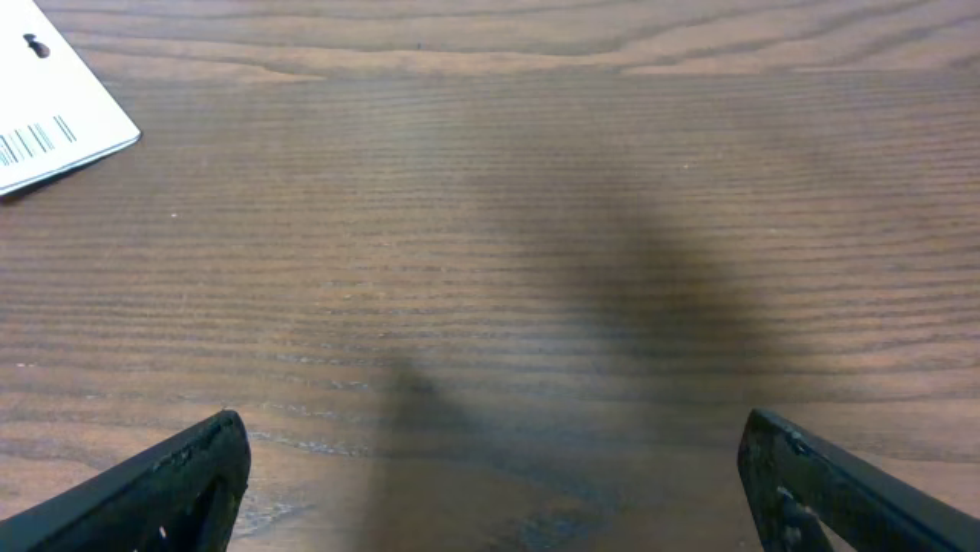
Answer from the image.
Query: Which way should the camera turn, right or left, for the barcode at (32, 140) to still be visible after whatever is at the centre of the current view has left the frame?
Result: left
Query: Suppose a fan blew on the white card at (66, 124) from the side that faces away from the centre of the picture. Which way would it get pushed, left or right?
Result: right
